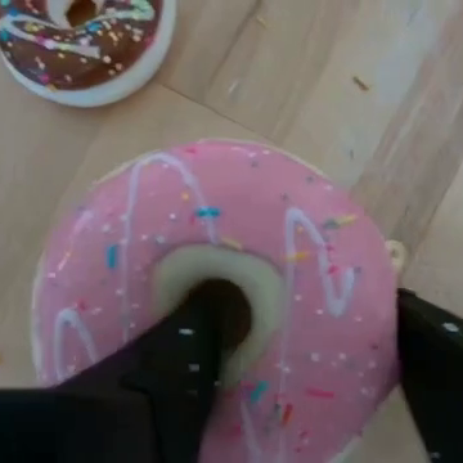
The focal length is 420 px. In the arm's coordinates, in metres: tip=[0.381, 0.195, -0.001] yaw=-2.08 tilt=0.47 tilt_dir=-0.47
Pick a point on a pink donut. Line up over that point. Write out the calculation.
Pink donut: at (223, 296)
Where the gripper would land: (303, 304)
Error right in the picture: about -0.019 m
Error up in the picture: about 0.003 m
Picture right, in the arm's axes = (cos(yaw), sin(yaw)) = (cos(-2.08), sin(-2.08)) = (-0.487, -0.873)
Picture up, in the arm's axes = (-sin(yaw), cos(yaw)) = (0.873, -0.487)
Move = error right * picture right + error up * picture up = -0.019 * (-0.487, -0.873) + 0.003 * (0.873, -0.487) = (0.012, 0.015) m
Target = tip + move = (0.381, 0.195) + (0.012, 0.015) = (0.393, 0.210) m
Length of the move = sqrt(0.012^2 + 0.015^2) = 0.019 m
Lined up to begin with (within 0.02 m)? 0.019 < 0.02, so yes
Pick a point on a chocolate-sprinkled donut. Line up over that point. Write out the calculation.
Chocolate-sprinkled donut: at (81, 37)
Where the gripper would land: (303, 304)
Error right in the picture: about -0.054 m
Error up in the picture: about 0.064 m
Picture right, in the arm's axes = (cos(yaw), sin(yaw)) = (cos(-2.08), sin(-2.08)) = (-0.487, -0.873)
Picture up, in the arm's axes = (-sin(yaw), cos(yaw)) = (0.873, -0.487)
Move = error right * picture right + error up * picture up = -0.054 * (-0.487, -0.873) + 0.064 * (0.873, -0.487) = (0.082, 0.016) m
Target = tip + move = (0.381, 0.195) + (0.082, 0.016) = (0.463, 0.211) m
Length of the move = sqrt(0.082^2 + 0.016^2) = 0.084 m
Lined up to begin with (within 0.02 m)? 0.084 >= 0.02, so no
